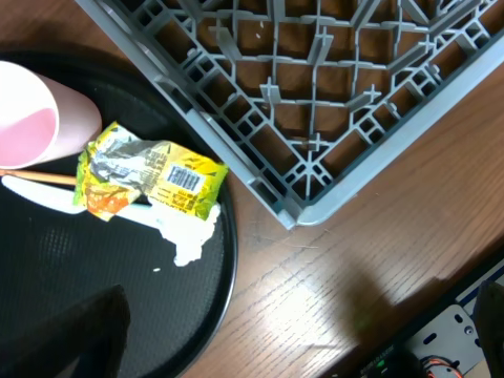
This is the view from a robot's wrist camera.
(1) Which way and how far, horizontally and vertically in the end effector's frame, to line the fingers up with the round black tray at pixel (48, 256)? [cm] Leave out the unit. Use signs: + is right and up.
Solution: [-25.4, -13.2]
